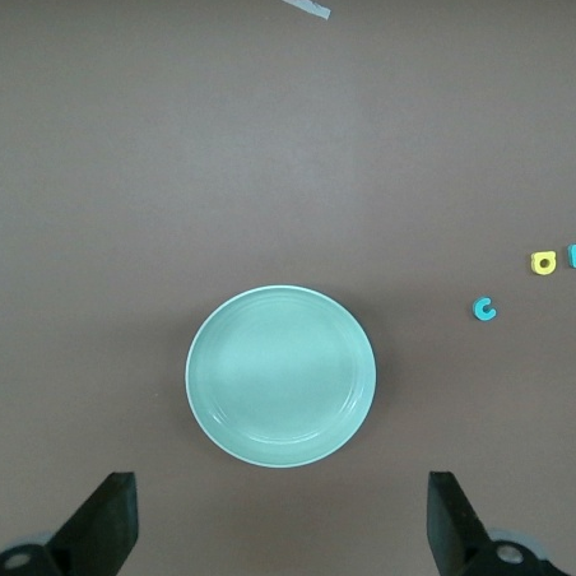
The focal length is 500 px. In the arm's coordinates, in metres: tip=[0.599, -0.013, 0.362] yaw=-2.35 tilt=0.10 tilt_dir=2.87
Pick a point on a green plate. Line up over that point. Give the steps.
Green plate: pixel (280, 366)
Where the gripper would land: (288, 296)
Offset right in the picture ≈ -0.011 m
Offset up in the picture ≈ -0.077 m
Picture right, in the arm's axes = (cos(yaw), sin(yaw)) = (cos(-2.35), sin(-2.35)) = (-0.703, -0.711)
Picture up, in the arm's axes = (-sin(yaw), cos(yaw)) = (0.711, -0.703)
Move = offset right × picture right + offset up × picture up = -0.011 × (-0.703, -0.711) + (-0.077) × (0.711, -0.703) = (-0.047, 0.062) m
Goal = tip + move = (0.599, -0.013) + (-0.047, 0.062) = (0.552, 0.049) m
Distance to move = √((-0.047)² + 0.062²) = 0.078 m
Lined up already (within 0.02 m)? 0.078 ≥ 0.02, so no
